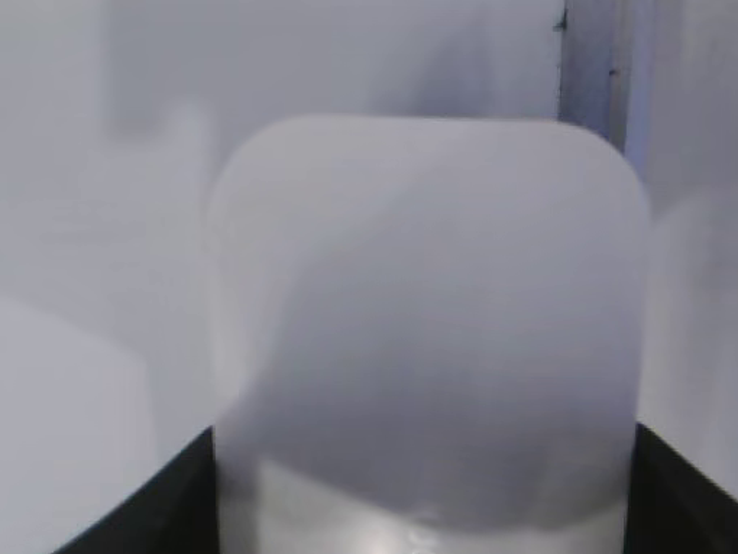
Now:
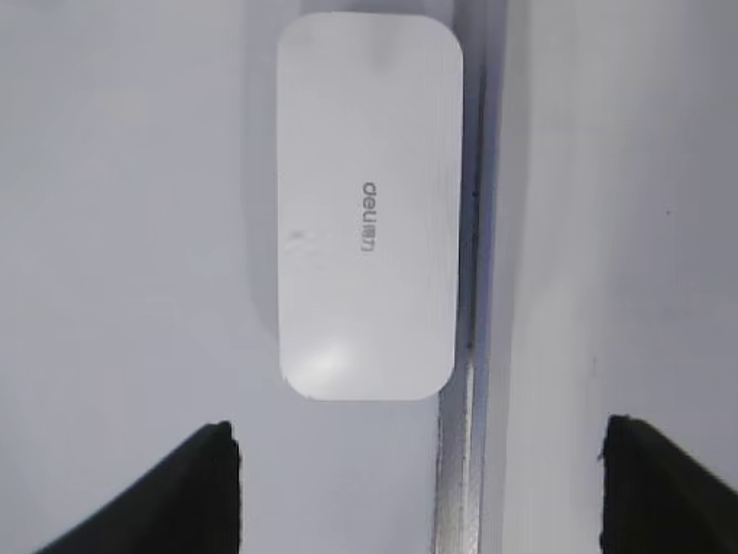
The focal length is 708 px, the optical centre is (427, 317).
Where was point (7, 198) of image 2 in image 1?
out of view
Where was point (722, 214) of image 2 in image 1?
out of view
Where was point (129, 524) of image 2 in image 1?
on the gripper
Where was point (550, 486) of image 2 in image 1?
out of view
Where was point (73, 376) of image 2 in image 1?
out of view
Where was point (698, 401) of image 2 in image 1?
out of view
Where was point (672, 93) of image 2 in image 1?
out of view
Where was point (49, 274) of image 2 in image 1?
out of view
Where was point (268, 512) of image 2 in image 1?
out of view
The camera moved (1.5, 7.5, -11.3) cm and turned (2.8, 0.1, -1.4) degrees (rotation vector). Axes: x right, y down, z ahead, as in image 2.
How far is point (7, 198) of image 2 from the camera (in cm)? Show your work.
Same point in image 1: out of view, so can't triangulate
Depth by eye ≈ 26.6 cm
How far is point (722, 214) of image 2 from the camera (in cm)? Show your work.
Same point in image 1: out of view, so can't triangulate
Depth by eye ≈ 28.8 cm
